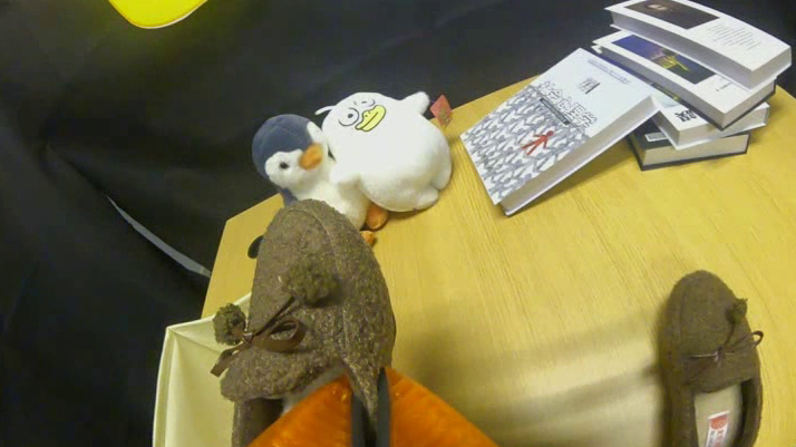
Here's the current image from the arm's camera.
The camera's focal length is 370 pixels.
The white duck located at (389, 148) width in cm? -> 14.8 centimeters.
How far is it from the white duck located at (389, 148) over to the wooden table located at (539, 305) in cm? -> 27.6 centimeters.
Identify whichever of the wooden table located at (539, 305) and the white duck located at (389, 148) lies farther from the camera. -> The white duck.
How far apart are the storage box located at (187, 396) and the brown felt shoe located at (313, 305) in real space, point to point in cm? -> 30.8 centimeters.
